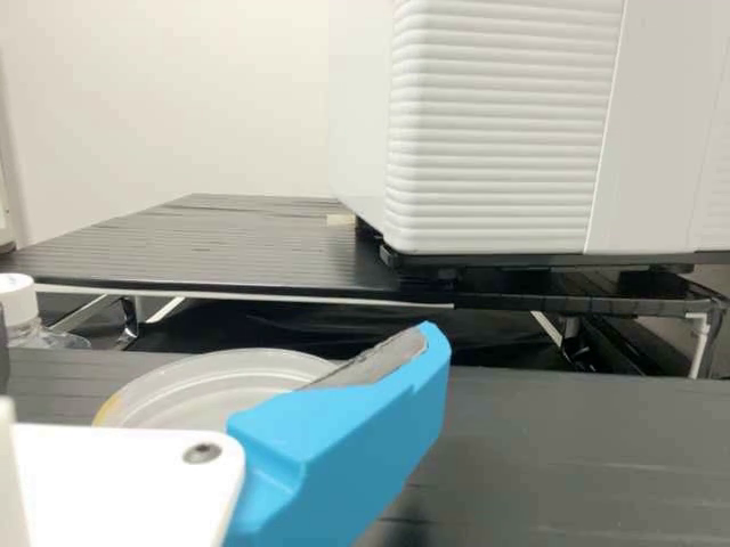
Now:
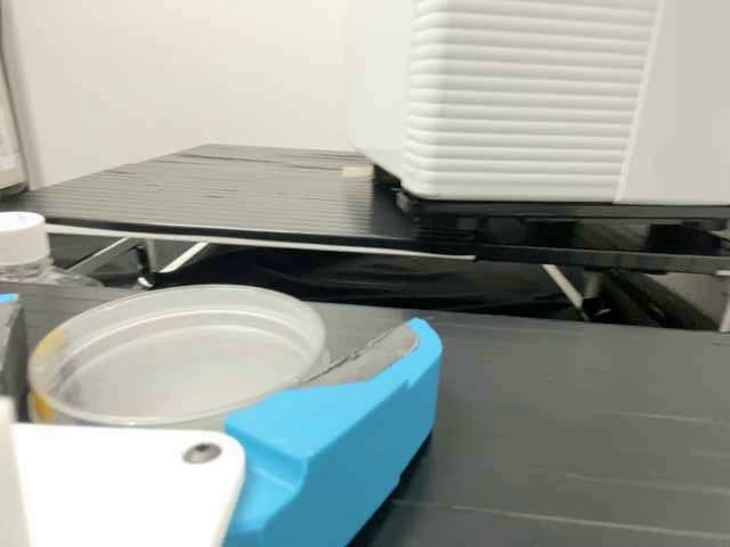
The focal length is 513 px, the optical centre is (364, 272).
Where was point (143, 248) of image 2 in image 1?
[129, 300]
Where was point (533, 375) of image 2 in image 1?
[510, 427]
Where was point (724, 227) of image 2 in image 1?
[691, 270]
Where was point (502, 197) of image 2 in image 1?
[478, 251]
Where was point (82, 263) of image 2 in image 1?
[70, 317]
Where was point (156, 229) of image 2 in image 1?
[147, 286]
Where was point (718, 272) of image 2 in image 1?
[686, 315]
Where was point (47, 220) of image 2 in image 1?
[37, 280]
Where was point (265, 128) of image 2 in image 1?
[250, 177]
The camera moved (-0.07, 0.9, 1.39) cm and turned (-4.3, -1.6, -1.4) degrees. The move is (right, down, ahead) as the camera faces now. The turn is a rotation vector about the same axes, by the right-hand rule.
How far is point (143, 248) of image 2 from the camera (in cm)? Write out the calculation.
Same point in image 1: (129, 300)
Lens distortion: small
Without the rotation = (129, 300) rotated by (4.3, 1.6, 1.4) degrees = (146, 256)
Shift in y = 256 - 248 = 8 px, too small to triangulate
Depth by eye: about 69.4 cm
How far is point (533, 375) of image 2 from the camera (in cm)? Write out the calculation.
Same point in image 1: (510, 427)
Lens distortion: small
Without the rotation = (510, 427) rotated by (4.3, 1.6, 1.4) degrees = (519, 391)
Shift in y = 391 - 375 = 16 px
Pixels from centre = 391 - 272 = 119 px
Depth = (focal length * move down - pixels from centre * move ahead) / shift = (513 * 0.9 - 119 * 1.39) / 16 = (461.7 - 165.41) / 16 = 296.29 / 16 = 18.5 cm
